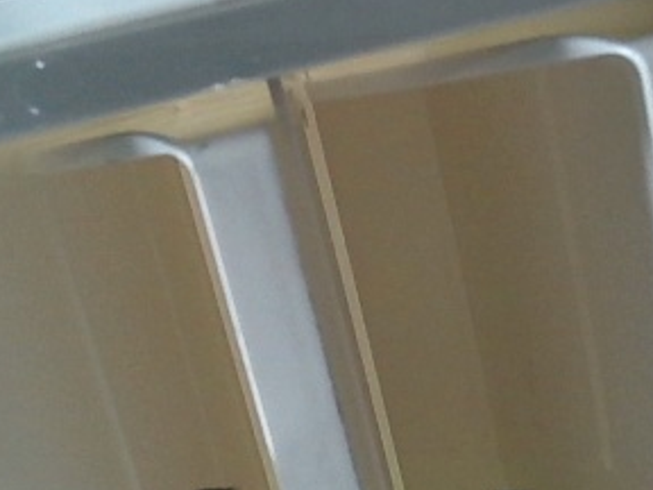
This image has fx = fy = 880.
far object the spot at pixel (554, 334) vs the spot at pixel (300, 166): The spot at pixel (554, 334)
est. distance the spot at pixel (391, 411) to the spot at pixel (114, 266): 0.069 metres
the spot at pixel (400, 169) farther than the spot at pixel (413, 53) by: 0.050 metres
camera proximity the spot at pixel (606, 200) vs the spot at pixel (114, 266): The spot at pixel (606, 200)
